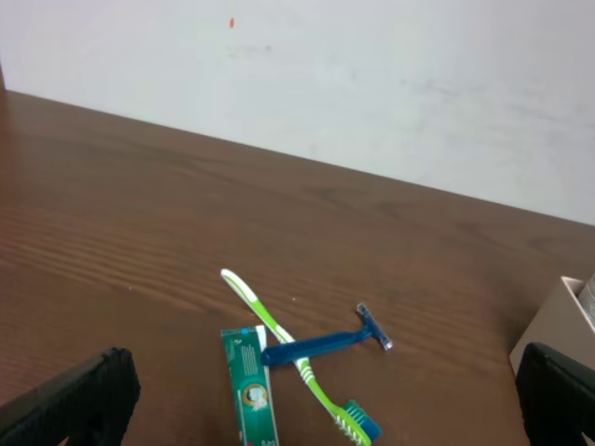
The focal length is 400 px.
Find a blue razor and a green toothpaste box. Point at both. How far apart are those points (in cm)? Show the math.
Blue razor: pixel (278, 354), depth ≈ 28.2 cm
Green toothpaste box: pixel (244, 340), depth ≈ 29.4 cm
Gap across the image ≈ 2.7 cm
Depth gap = 29.4 - 28.2 = 1.2 cm
Total distance = √(gap across the image² + depth gap²) = √(2.7² + 1.2²) = 3.0 cm
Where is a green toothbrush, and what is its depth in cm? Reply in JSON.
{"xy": [346, 421], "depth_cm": 25.5}
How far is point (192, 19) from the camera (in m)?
0.539
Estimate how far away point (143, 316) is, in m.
0.308
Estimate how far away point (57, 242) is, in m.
0.360
